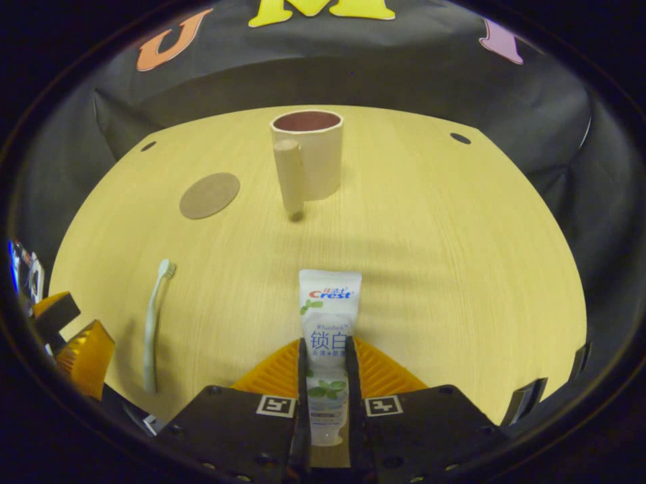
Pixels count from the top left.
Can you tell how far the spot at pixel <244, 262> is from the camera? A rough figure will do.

About 208mm.

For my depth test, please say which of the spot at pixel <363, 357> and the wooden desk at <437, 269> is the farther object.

The wooden desk at <437, 269> is the farther one.

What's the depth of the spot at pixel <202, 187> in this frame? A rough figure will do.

Approximately 282mm.

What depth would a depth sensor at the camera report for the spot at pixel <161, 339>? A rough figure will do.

I'd say 155mm.

